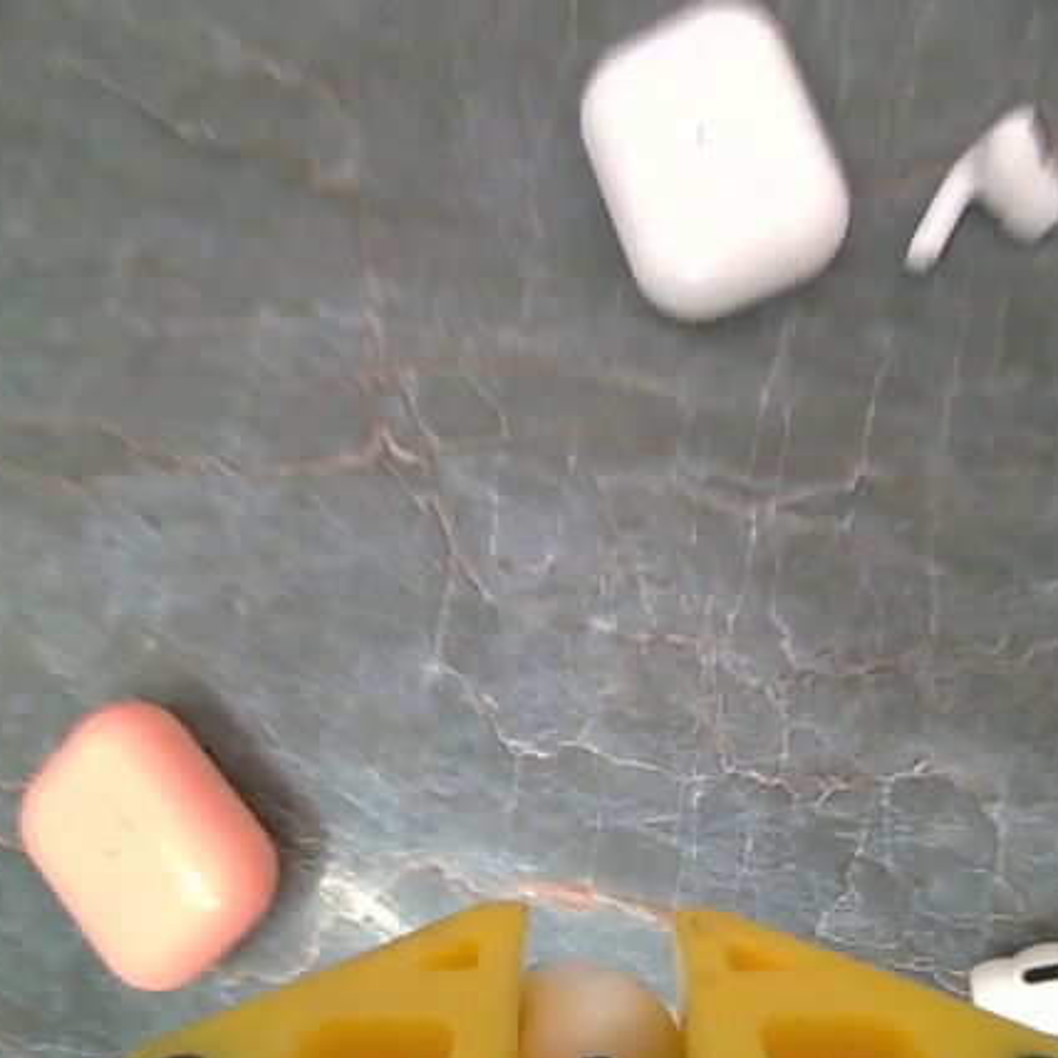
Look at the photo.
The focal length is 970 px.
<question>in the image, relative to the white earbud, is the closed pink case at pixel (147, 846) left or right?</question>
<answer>Left</answer>
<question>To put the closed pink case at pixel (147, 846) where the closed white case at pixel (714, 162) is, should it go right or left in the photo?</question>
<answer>Right</answer>
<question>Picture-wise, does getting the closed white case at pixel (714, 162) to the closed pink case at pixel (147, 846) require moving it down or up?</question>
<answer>Down</answer>
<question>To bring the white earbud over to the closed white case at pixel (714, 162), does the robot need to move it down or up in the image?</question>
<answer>Up</answer>
